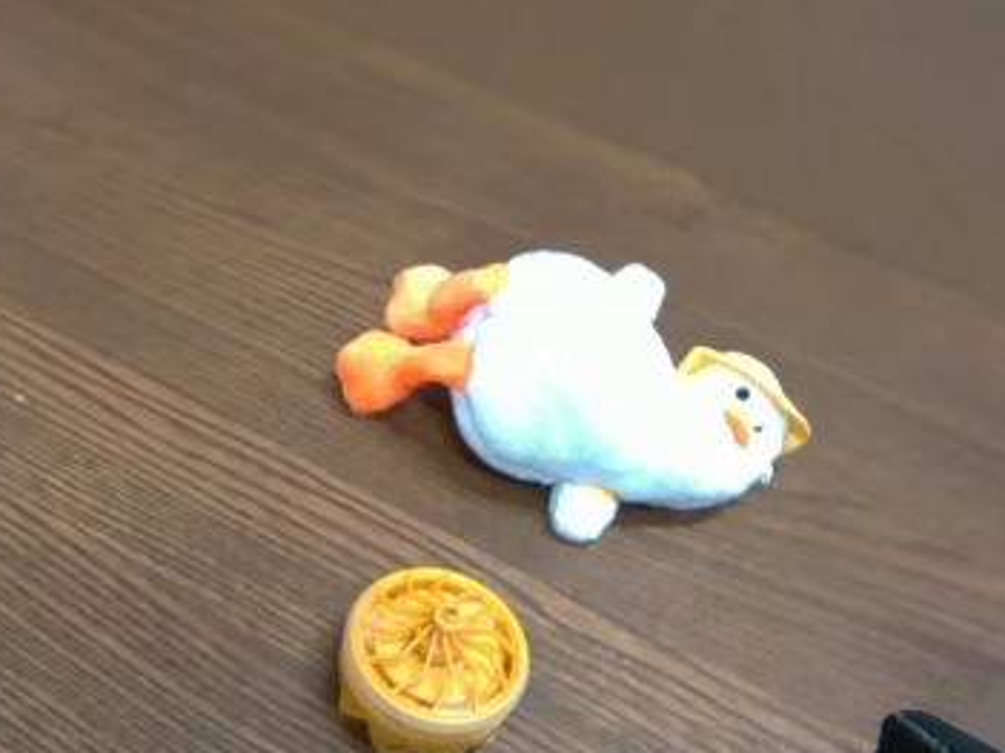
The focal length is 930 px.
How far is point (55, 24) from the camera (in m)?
0.527
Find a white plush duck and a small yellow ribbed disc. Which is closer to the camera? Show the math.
White plush duck: at (605, 410), depth ≈ 30.8 cm
Small yellow ribbed disc: at (433, 665), depth ≈ 24.6 cm
Depths: 24.6 < 30.8
Answer: small yellow ribbed disc
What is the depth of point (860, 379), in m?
0.460
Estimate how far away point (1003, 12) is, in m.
0.481
